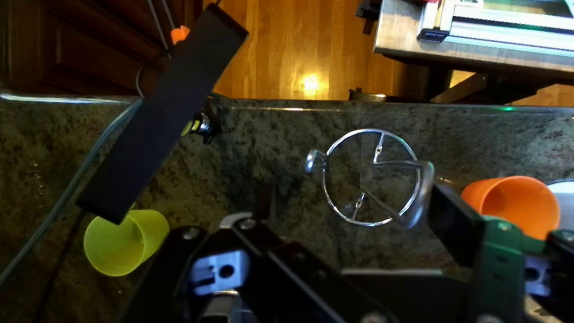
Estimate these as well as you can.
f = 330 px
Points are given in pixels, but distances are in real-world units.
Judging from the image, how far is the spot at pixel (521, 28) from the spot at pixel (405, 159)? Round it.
Just about 26 cm.
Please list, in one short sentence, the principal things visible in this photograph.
The photograph shows two cups, a round metal wire stand, a long black bar, a cable, a dark stone countertop, a wooden floor and parts of robotic equipment.
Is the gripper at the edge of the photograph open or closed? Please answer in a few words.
It appears to be open.
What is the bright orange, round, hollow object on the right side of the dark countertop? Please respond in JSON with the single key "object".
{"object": "cup"}
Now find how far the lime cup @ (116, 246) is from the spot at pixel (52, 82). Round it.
About 40 cm, straight-line.
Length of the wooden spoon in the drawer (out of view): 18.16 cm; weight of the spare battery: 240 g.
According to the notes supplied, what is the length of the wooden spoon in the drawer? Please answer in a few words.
18.16 cm
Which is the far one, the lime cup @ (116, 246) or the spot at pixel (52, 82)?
That's the spot at pixel (52, 82).
